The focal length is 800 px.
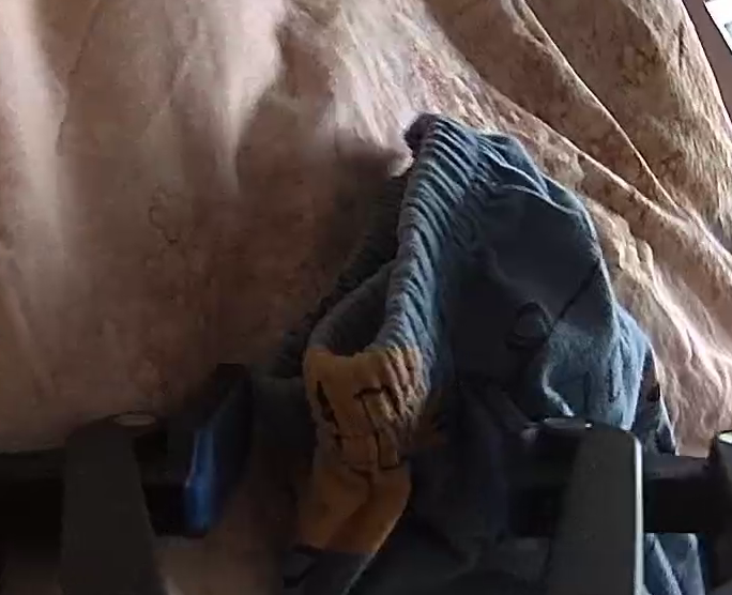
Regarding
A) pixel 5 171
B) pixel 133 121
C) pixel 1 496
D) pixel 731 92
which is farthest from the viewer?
pixel 731 92

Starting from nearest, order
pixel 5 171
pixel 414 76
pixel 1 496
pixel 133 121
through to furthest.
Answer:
pixel 1 496 < pixel 5 171 < pixel 133 121 < pixel 414 76

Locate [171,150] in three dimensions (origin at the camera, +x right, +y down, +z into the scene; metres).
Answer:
(-0.037, -0.028, 0.149)

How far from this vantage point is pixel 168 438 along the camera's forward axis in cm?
9.9

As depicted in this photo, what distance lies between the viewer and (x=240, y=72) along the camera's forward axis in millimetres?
169

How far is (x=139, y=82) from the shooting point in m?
0.147

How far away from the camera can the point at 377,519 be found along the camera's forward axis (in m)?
0.130

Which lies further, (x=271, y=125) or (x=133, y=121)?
(x=271, y=125)

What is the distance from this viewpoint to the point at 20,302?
0.389ft

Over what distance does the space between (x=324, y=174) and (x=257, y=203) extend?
2.4 cm

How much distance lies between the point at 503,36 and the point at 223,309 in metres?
0.218

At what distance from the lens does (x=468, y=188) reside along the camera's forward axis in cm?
16.1

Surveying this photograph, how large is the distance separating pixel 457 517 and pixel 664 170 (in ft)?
0.989

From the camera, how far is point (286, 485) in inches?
5.43

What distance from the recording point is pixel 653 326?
1.011 feet

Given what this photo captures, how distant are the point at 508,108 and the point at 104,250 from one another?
0.701ft

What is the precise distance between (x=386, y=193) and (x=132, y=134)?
6.2cm

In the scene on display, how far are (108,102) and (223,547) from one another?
0.083 metres

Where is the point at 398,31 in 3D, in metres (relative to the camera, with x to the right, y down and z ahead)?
(0.011, -0.084, 0.244)

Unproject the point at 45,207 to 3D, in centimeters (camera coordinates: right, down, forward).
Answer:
(-5.4, -1.4, 12.7)

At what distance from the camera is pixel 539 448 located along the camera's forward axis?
0.326 feet

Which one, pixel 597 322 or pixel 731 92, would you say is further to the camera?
pixel 731 92

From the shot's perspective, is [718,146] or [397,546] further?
[718,146]
